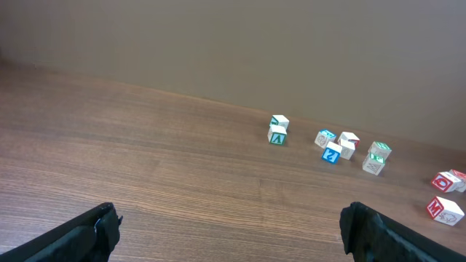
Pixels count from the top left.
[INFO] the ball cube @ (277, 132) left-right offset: right by 0.09 meters
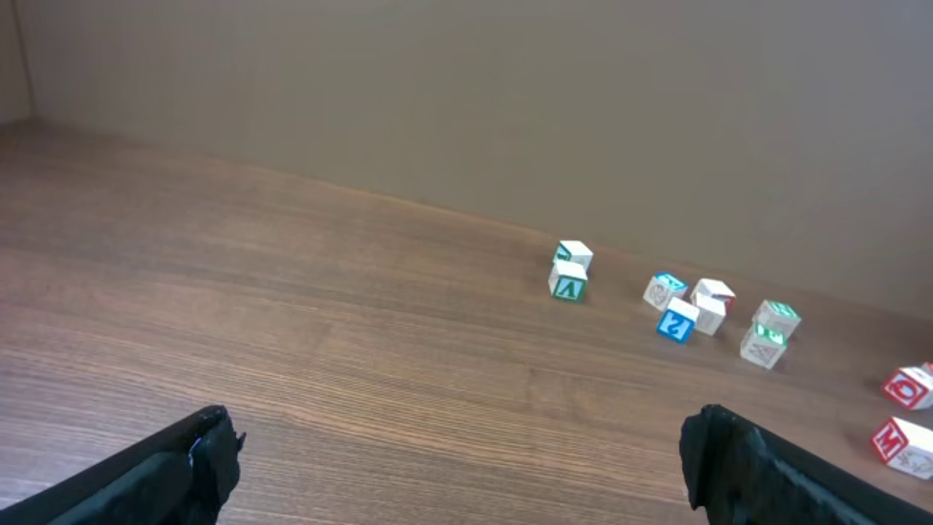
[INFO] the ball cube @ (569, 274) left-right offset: right by 0.10 meters
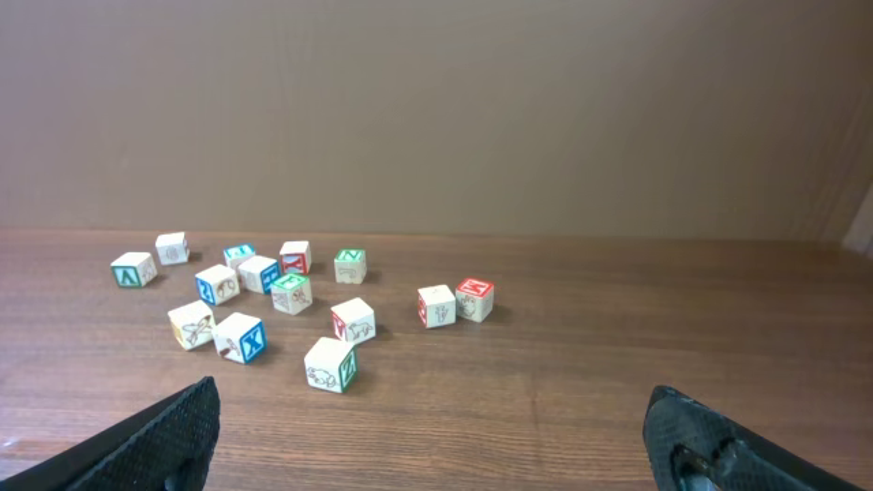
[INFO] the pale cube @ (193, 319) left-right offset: left by 0.22 meters
